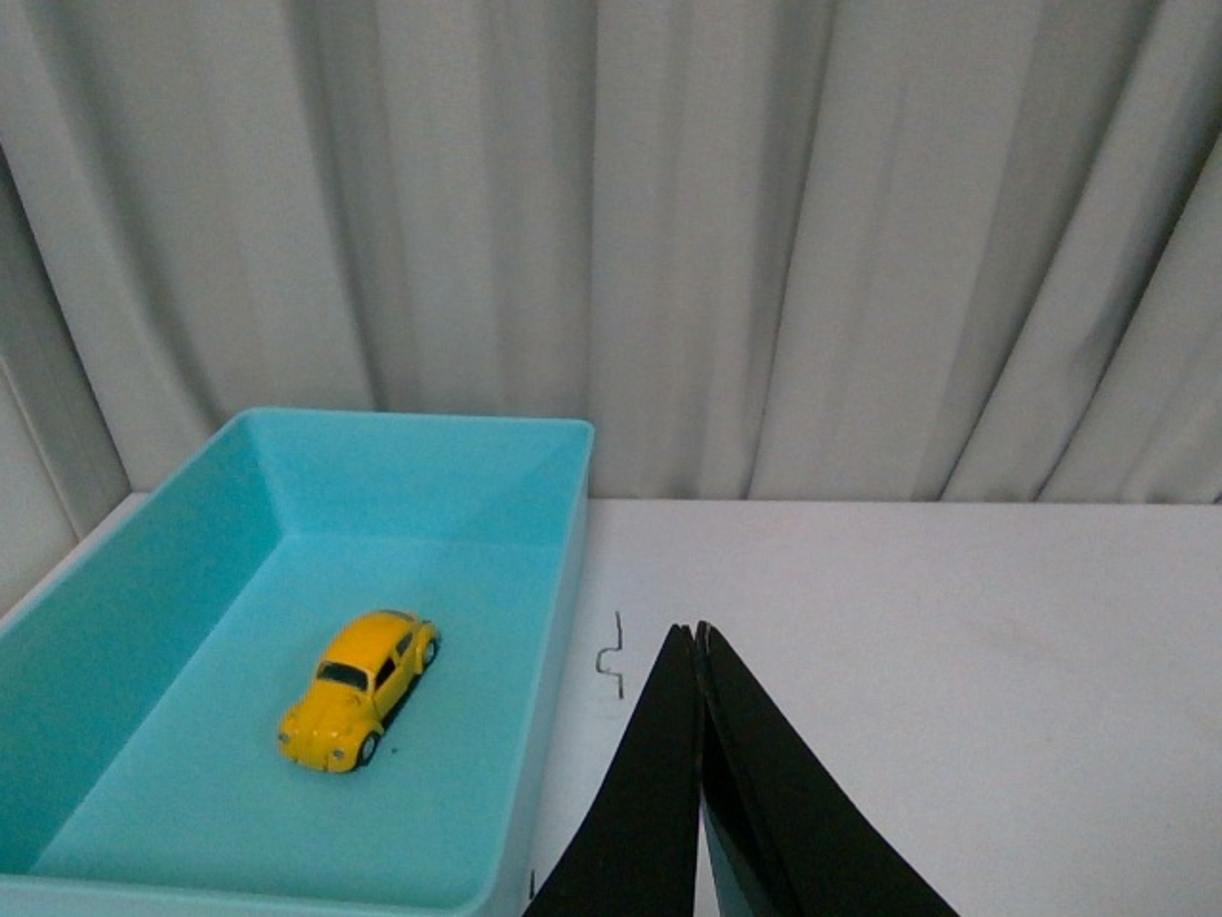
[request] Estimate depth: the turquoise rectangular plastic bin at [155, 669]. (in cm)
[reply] 42.0 cm.
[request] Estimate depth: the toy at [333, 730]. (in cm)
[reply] 37.3 cm.
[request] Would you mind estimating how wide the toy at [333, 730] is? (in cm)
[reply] 4.5 cm or so.
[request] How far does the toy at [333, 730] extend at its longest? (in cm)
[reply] Probably 9.0 cm.
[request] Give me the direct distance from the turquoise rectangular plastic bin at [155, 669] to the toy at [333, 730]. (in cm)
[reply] Best guess: 12.7 cm.
